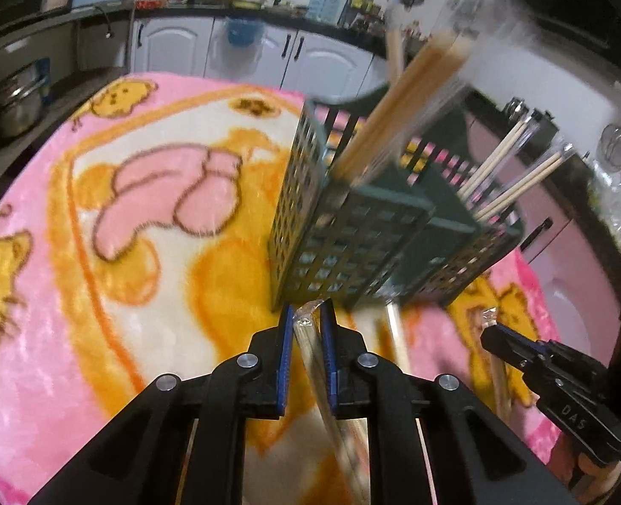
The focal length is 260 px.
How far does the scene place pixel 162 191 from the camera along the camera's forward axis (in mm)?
214

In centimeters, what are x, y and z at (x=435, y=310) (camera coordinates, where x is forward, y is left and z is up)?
(22.8, -12.1, -5.6)

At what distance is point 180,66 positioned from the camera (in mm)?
949

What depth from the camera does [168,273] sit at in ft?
0.552

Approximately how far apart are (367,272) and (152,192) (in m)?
0.201

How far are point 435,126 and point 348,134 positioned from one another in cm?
6.7

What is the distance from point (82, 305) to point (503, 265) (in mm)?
499

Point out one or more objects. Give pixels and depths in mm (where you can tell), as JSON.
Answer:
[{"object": "dark green slatted utensil caddy", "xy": [346, 237], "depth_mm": 132}, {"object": "pink cartoon blanket", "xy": [133, 233], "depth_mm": 177}, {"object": "steel pot", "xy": [14, 101]}]

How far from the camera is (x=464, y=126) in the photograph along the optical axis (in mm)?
162

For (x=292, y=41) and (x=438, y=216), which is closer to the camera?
(x=438, y=216)

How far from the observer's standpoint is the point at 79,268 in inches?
5.56

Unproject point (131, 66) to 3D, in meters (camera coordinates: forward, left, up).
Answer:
(0.854, 0.918, 0.964)

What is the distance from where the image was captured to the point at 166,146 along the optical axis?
0.258 meters

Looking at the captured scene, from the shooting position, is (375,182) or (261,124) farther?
(261,124)

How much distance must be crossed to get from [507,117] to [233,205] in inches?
44.16

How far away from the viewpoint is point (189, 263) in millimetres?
180

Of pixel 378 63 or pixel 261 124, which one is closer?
pixel 261 124

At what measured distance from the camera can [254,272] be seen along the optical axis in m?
0.194
